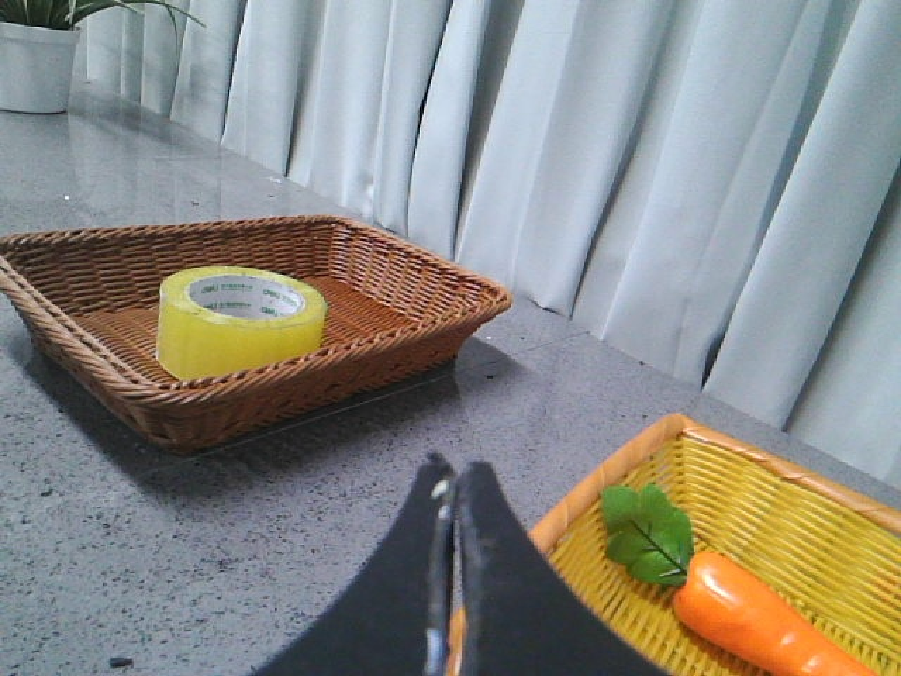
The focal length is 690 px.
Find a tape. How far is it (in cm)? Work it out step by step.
Position in the image: (204, 338)
Edge pixels: (158, 323), (323, 323)
Apparent span = 323 - 158 = 165 px
Actual span ≈ 10.5 cm
Distance = focal length × actual span / apparent span = 690 × 10.5 / 165 = 43.9 cm
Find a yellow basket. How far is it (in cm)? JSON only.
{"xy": [821, 542], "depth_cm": 40.2}
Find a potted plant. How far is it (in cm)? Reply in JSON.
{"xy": [38, 28], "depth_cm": 100.6}
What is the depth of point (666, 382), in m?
0.67
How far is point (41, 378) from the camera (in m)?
0.45
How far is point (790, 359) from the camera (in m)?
0.61
